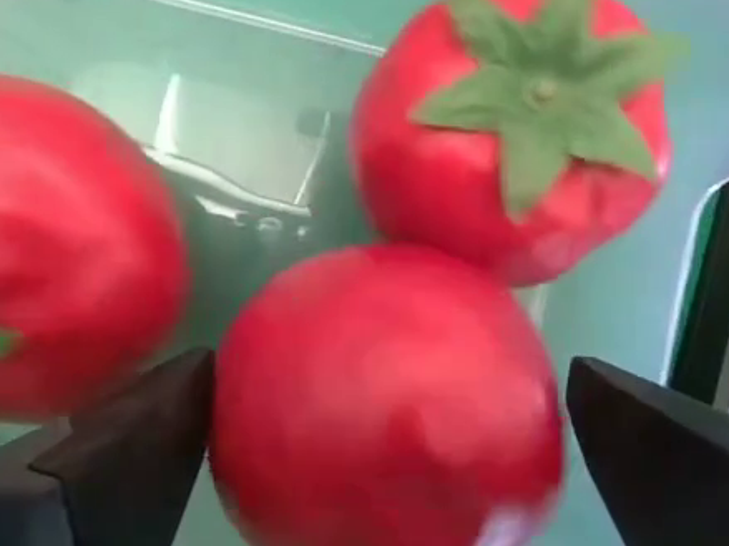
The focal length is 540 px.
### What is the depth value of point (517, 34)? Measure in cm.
The camera is 9.9 cm from point (517, 34).

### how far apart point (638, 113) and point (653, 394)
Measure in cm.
That's roughly 5.2 cm.

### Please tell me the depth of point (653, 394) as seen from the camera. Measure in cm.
Roughly 8.7 cm from the viewpoint.

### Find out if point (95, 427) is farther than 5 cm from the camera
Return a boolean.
true

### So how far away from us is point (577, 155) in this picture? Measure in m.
Somewhere near 0.097 m.

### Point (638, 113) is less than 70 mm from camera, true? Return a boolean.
false

